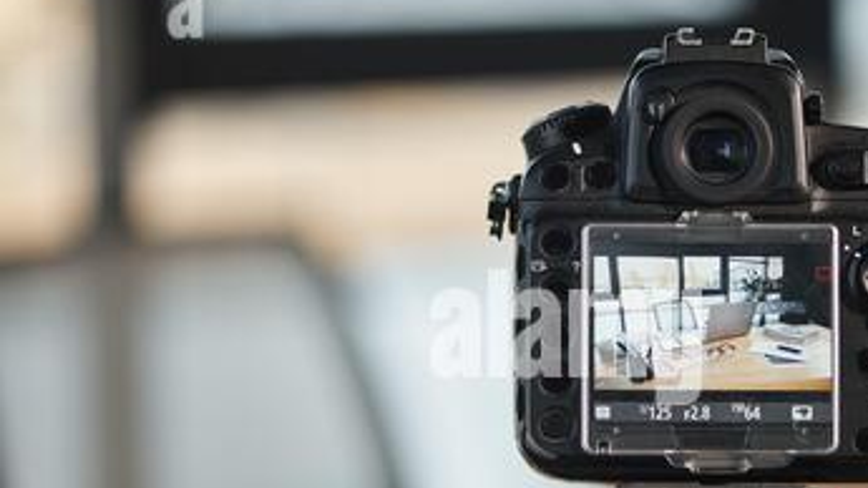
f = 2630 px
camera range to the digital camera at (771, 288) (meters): 0.711
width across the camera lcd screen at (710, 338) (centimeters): 6.8
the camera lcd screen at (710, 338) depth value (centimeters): 71.3
